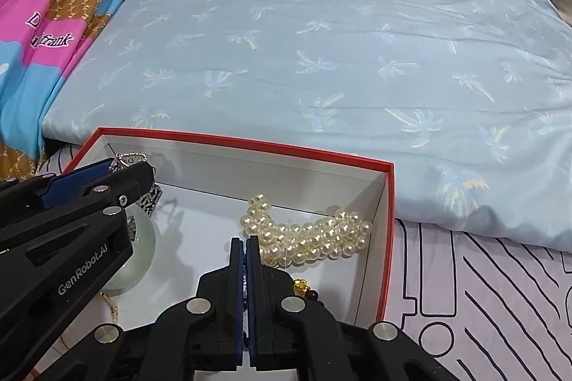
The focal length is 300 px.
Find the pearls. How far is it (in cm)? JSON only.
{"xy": [310, 231], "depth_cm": 18.4}
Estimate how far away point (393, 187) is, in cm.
14.1
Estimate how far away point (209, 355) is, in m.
0.065
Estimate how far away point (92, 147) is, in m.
0.224
